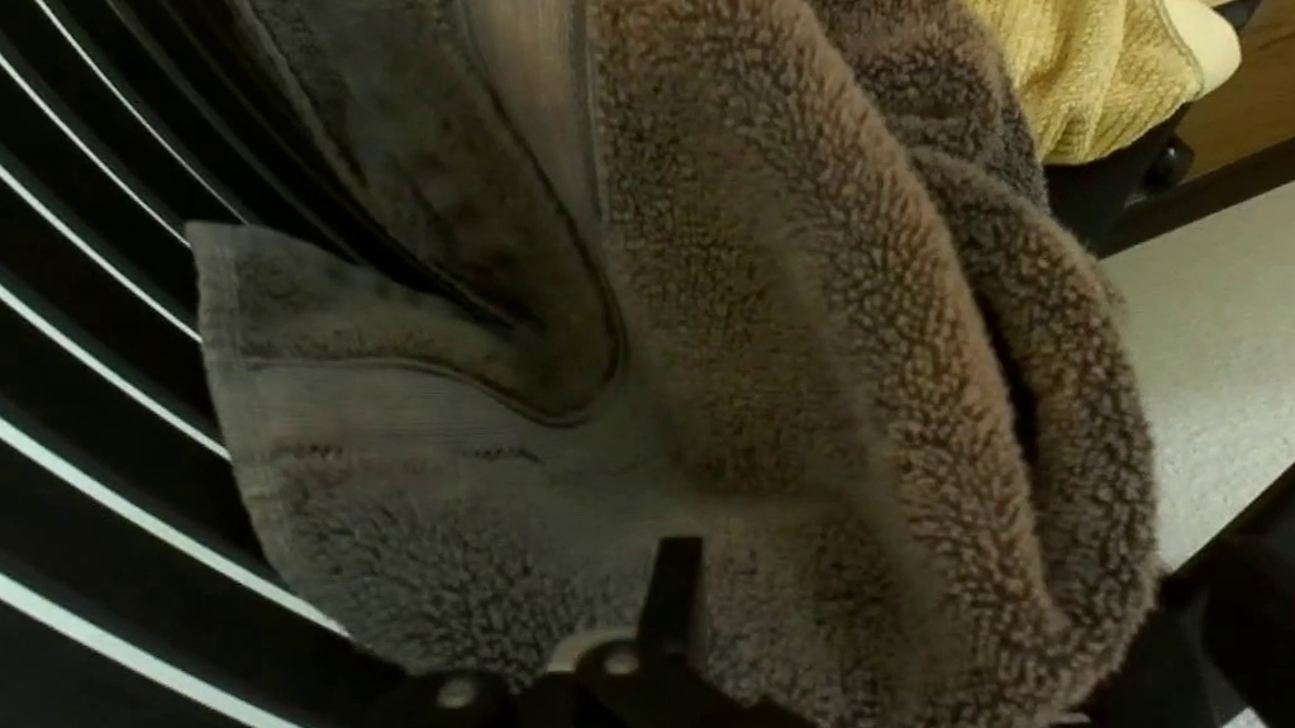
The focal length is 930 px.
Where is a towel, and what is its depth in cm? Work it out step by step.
Pixel: (803, 377)
Edges: (212, 388), (1134, 388)
Apparent size = 1134 - 212 = 922 px
True size ≈ 19.2 cm
Depth = focal length * true size / apparent size = 930 * 19.2 / 922 = 19.4 cm
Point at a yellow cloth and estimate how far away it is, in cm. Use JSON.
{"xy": [1100, 58], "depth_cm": 42.3}
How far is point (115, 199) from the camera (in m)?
0.23
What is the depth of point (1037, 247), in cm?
19.5
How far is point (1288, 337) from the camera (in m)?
0.63
